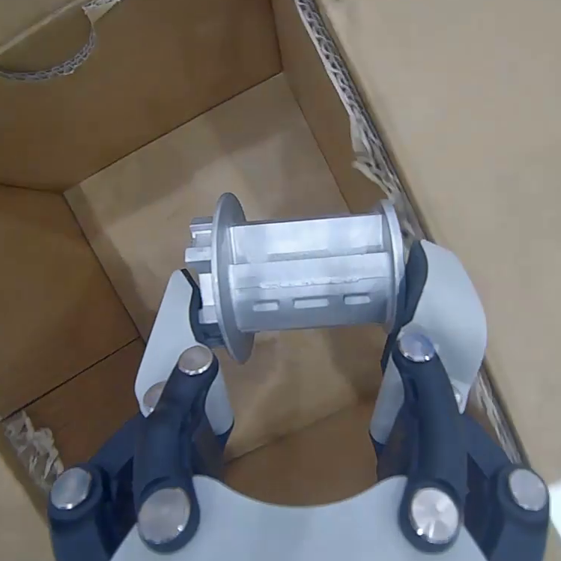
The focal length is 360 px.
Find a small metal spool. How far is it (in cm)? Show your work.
Pixel: (305, 285)
Opposite edges: (199, 287), (403, 237)
Apparent size = √((403 - 199)² + (287 - 237)²) = 210 px
Physical size ≈ 6.2 cm
Distance = focal length × physical size / apparent size = 360 × 6.2 / 210 = 10.6 cm
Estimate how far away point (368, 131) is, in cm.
15.9
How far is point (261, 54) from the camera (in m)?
0.254
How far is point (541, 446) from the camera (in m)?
0.170
